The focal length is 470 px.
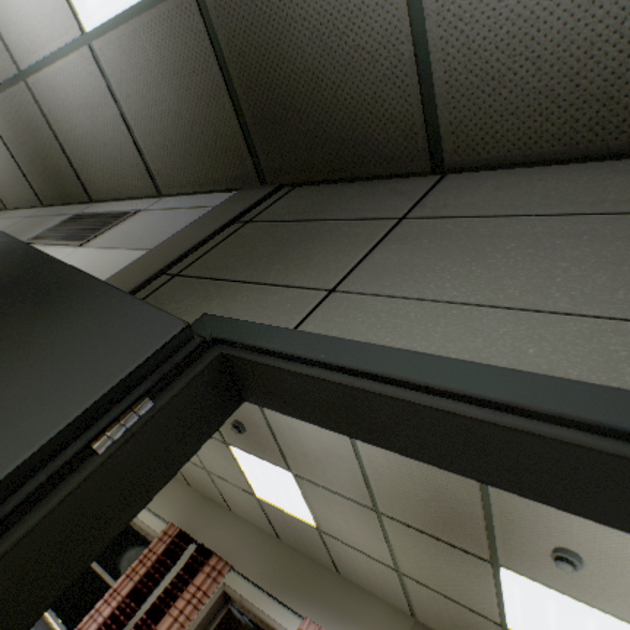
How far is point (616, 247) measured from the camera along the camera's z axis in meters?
1.24

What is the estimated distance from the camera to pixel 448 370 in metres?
1.00

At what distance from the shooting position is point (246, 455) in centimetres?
522

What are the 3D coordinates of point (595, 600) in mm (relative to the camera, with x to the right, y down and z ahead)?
(1794, 1843, 3116)

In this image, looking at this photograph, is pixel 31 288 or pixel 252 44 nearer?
pixel 31 288

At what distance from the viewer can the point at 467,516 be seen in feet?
11.1

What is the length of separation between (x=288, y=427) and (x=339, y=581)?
2.80 metres

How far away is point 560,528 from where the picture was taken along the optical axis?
114 inches

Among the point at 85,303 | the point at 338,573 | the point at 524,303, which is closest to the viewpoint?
the point at 524,303

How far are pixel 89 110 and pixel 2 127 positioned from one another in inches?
59.7

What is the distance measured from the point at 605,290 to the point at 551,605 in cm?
334

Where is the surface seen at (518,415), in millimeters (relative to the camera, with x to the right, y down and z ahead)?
(369, 187, 886)

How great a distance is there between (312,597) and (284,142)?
5437 mm

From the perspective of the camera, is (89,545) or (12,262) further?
(12,262)

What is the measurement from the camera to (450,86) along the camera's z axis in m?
1.78

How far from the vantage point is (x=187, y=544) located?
6562 millimetres

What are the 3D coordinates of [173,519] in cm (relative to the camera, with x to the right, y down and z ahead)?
(-226, 325, 716)

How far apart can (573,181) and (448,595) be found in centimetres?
409

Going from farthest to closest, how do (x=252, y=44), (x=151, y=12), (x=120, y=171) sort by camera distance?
(x=120, y=171)
(x=151, y=12)
(x=252, y=44)

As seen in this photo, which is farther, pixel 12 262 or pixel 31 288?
pixel 12 262

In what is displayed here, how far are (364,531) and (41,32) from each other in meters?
4.80

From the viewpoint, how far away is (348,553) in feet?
17.0

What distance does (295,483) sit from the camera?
16.0 ft
